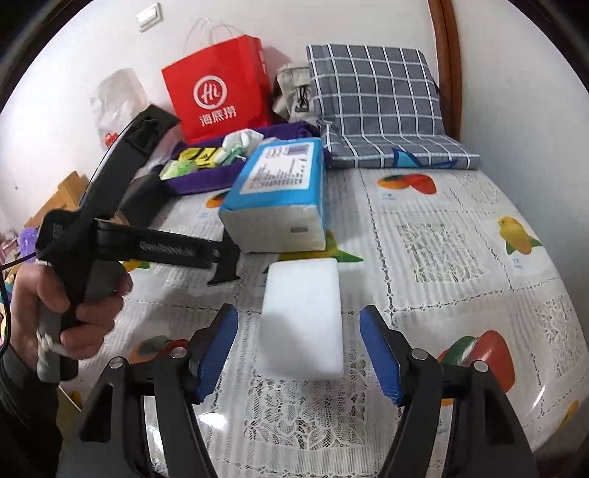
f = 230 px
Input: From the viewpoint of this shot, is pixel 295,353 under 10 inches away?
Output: Yes.
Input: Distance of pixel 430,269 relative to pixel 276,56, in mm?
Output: 603 millimeters.
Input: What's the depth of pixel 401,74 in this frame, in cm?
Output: 32.3 centimeters.
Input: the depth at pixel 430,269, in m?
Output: 0.172 meters.
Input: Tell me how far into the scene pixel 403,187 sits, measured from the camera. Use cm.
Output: 26.3 centimeters.
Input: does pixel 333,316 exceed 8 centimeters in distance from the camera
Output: Yes.
